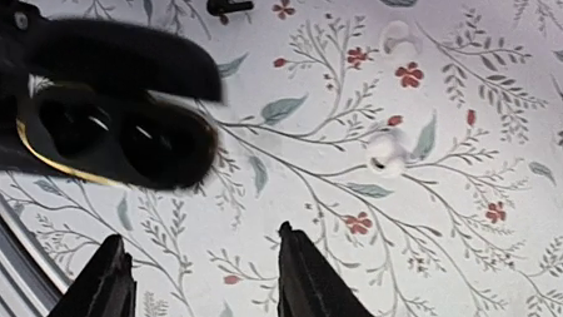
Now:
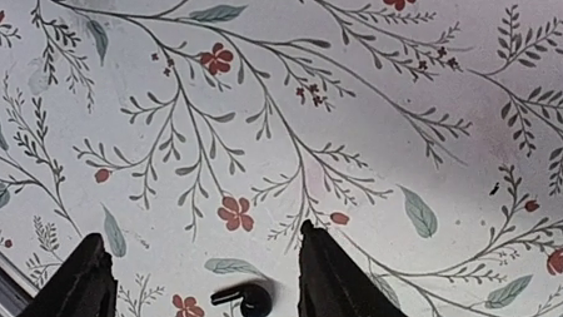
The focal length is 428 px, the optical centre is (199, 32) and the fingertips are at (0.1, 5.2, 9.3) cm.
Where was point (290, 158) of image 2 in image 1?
[389, 301]
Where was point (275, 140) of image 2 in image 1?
[383, 288]
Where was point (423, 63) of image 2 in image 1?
[494, 260]
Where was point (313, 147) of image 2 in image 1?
[406, 297]
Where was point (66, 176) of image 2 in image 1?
[194, 270]
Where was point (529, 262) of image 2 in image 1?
out of view
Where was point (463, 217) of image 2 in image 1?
out of view
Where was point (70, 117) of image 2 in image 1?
[212, 227]
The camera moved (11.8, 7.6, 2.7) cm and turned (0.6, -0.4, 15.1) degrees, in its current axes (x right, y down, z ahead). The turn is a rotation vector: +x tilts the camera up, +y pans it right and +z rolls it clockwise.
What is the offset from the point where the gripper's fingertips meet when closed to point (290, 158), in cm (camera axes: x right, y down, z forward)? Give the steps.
In image 1: (389, 301)
Lens distortion: too large to triangulate
Depth ≈ 18.0 cm
Right of the camera ≈ 4.0 cm
Down from the camera ≈ 5.5 cm
From the fingertips = (right, down, depth) - fingertips = (4.0, 5.5, 18.0) - (0.1, 5.2, 9.3) = (3.9, 0.3, 8.7) cm
Between the fingers? no
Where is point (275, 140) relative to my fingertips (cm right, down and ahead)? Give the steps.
In image 1: (383, 288)
Lens distortion: too large to triangulate
Depth ≈ 18.4 cm
Right of the camera ≈ 3.4 cm
Down from the camera ≈ 4.8 cm
From the fingertips = (right, down, depth) - fingertips = (3.4, 4.8, 18.4) - (0.1, 5.2, 9.3) = (3.3, -0.4, 9.1) cm
Between the fingers? no
